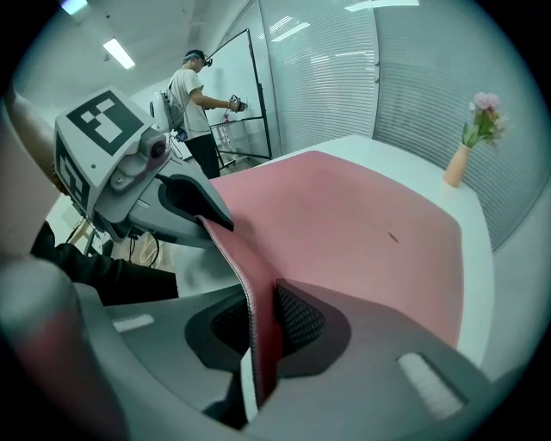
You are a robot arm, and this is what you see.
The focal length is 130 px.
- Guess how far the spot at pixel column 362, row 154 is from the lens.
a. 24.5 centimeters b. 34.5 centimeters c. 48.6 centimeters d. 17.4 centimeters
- b
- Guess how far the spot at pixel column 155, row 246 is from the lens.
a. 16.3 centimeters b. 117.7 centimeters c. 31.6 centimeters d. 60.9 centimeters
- b
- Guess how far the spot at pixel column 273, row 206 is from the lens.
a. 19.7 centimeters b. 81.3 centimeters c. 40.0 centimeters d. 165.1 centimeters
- a
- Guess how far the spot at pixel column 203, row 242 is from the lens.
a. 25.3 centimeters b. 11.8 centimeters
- b
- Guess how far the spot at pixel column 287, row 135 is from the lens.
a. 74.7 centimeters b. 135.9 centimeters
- b
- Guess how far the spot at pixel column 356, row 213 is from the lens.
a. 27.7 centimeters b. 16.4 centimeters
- b
